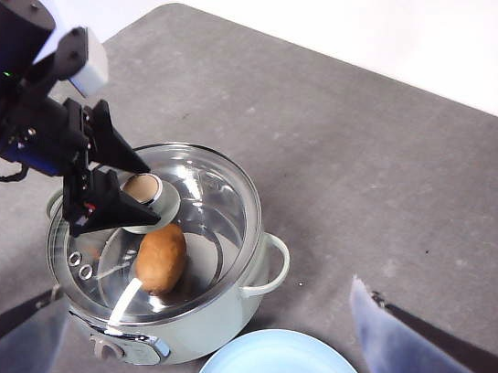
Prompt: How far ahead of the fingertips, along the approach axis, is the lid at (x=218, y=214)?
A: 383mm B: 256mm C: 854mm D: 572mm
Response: A: 383mm

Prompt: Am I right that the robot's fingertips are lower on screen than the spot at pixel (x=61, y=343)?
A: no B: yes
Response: A: no

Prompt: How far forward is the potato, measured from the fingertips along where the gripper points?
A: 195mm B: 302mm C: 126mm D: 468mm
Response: B: 302mm

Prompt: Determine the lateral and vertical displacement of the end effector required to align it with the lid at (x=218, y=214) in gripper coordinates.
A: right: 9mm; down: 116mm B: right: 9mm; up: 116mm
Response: A: right: 9mm; down: 116mm

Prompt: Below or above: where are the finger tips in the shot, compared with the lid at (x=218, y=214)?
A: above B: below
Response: B: below

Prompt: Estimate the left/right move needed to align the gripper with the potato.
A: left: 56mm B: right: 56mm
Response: A: left: 56mm

